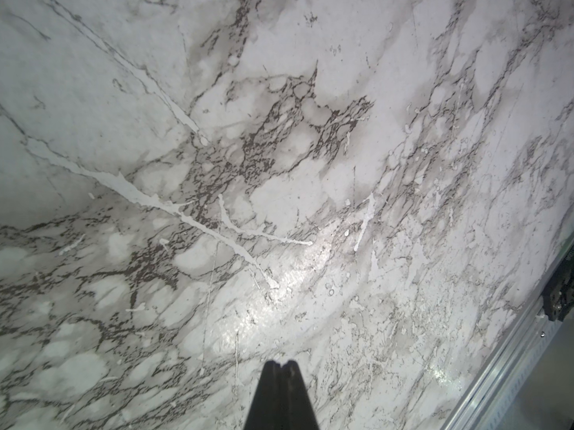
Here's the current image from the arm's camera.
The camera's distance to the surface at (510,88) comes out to 30.8cm.
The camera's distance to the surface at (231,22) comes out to 15.3cm.
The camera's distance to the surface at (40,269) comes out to 12.2cm.
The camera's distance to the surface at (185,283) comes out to 15.7cm.
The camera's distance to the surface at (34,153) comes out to 11.7cm.
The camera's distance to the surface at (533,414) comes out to 51.0cm.
